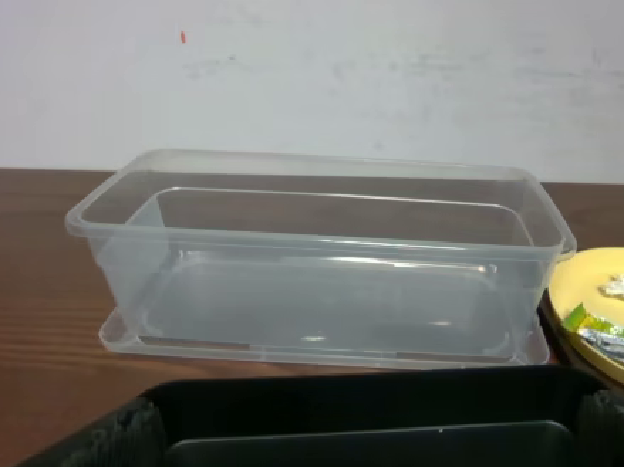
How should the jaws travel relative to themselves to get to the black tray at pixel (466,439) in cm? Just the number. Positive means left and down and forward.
[-6.0, 14.8, 12.9]
